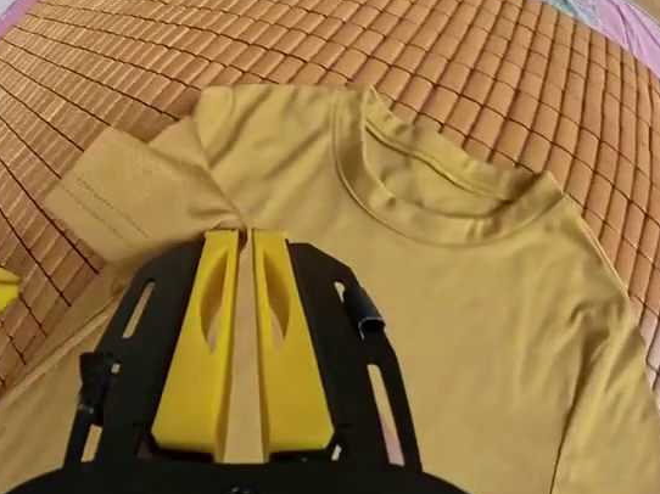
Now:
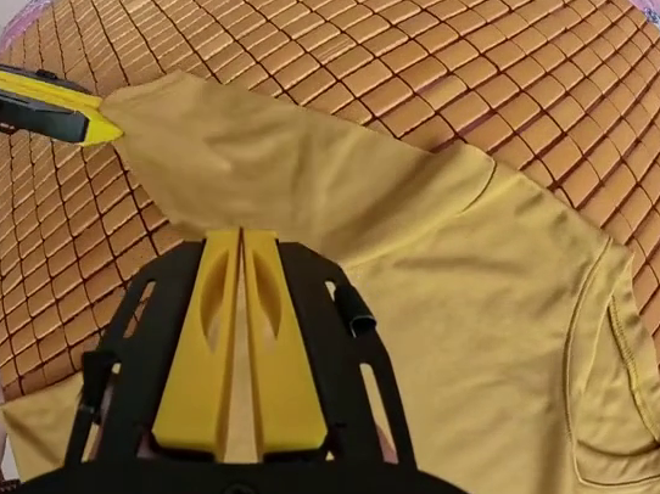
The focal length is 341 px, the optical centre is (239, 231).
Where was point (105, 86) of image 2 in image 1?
out of view
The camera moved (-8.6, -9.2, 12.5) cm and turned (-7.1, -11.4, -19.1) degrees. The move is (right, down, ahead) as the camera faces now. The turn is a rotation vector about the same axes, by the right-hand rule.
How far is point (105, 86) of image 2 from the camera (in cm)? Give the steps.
Match in image 1: out of view, so can't triangulate
Depth ≈ 37.8 cm
